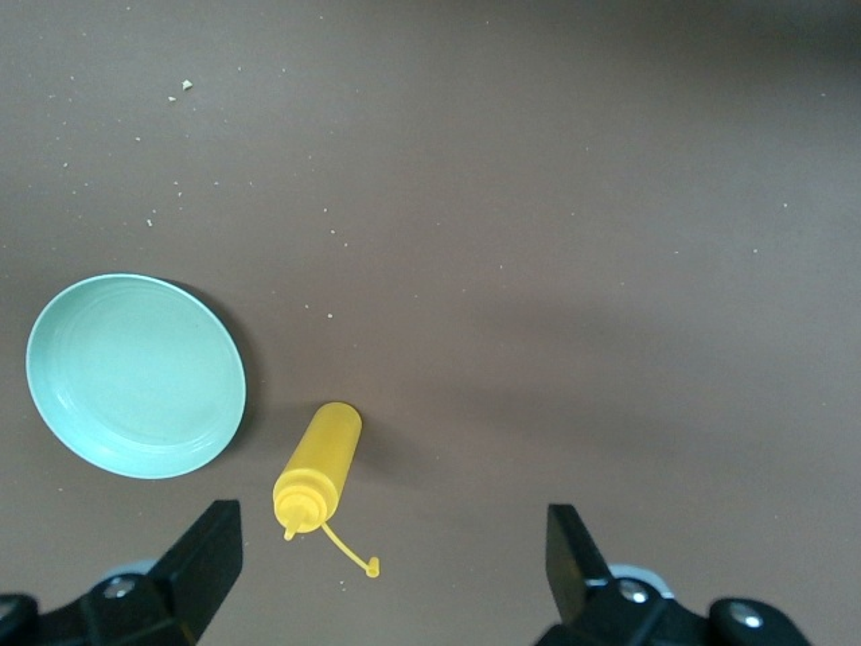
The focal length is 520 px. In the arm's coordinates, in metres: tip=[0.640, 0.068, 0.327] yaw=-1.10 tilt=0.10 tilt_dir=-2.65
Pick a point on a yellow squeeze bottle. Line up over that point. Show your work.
Yellow squeeze bottle: pixel (306, 494)
Where the gripper would land: (417, 314)
Offset right in the picture ≈ -0.074 m
Offset up in the picture ≈ -0.094 m
Picture right, in the arm's axes = (cos(yaw), sin(yaw)) = (cos(-1.10), sin(-1.10)) = (0.454, -0.891)
Picture up, in the arm's axes = (-sin(yaw), cos(yaw)) = (0.891, 0.454)
Move = offset right · picture right + offset up · picture up = -0.074 · (0.454, -0.891) + (-0.094) · (0.891, 0.454) = (-0.117, 0.023) m
New position = tip + move = (0.640, 0.068) + (-0.117, 0.023) = (0.523, 0.091) m
Distance to move = √((-0.117)² + 0.023²) = 0.119 m
Already lined up (within 0.02 m)? 0.119 ≥ 0.02, so no
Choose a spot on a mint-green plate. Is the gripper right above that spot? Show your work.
Mint-green plate: pixel (136, 376)
Where the gripper would land: (417, 314)
Offset right in the picture ≈ -0.267 m
Offset up in the picture ≈ -0.057 m
Picture right, in the arm's axes = (cos(yaw), sin(yaw)) = (cos(-1.10), sin(-1.10)) = (0.454, -0.891)
Picture up, in the arm's axes = (-sin(yaw), cos(yaw)) = (0.891, 0.454)
Move = offset right · picture right + offset up · picture up = -0.267 · (0.454, -0.891) + (-0.057) · (0.891, 0.454) = (-0.172, 0.212) m
New position = tip + move = (0.640, 0.068) + (-0.172, 0.212) = (0.468, 0.280) m
Distance to move = √((-0.172)² + 0.212²) = 0.273 m
Lined up (within 0.02 m)? 0.273 ≥ 0.02, so no
